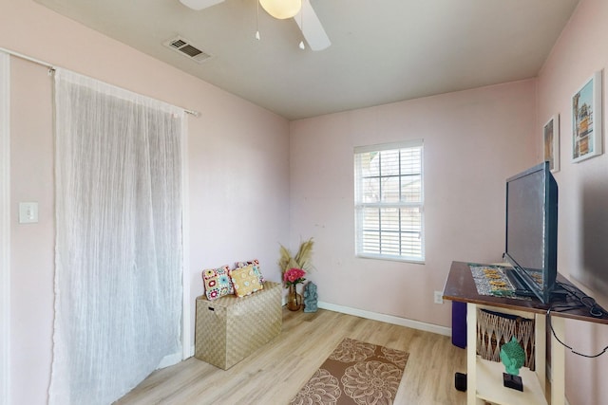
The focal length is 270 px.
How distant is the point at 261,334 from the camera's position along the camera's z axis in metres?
2.54

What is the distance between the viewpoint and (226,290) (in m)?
2.55

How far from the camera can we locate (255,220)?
3.13m

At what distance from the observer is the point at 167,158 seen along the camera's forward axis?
2.19 m

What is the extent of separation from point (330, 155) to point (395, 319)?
2.04 metres

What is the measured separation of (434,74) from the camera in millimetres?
2336

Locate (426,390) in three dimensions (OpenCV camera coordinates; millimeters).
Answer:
(868, 1337, 1946)

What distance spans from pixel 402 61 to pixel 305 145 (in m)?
1.70

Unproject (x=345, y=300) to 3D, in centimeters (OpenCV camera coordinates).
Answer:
(50, 119, 334)

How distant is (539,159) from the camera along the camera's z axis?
91.9 inches

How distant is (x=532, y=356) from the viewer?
76.0 inches

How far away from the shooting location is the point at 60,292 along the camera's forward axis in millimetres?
1600

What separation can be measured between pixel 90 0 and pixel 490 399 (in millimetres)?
3027

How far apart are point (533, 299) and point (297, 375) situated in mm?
1680

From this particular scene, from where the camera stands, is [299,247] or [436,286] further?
[299,247]

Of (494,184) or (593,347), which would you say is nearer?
(593,347)

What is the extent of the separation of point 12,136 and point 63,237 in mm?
598

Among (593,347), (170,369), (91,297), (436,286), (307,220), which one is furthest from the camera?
(307,220)

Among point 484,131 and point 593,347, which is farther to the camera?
point 484,131

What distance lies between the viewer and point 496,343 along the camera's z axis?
2.06 meters

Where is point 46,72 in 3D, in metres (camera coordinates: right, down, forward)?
(-1.49, -0.75, 1.58)

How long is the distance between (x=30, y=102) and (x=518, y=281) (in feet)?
9.48

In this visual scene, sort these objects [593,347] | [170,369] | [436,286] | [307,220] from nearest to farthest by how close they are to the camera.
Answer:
[593,347]
[170,369]
[436,286]
[307,220]
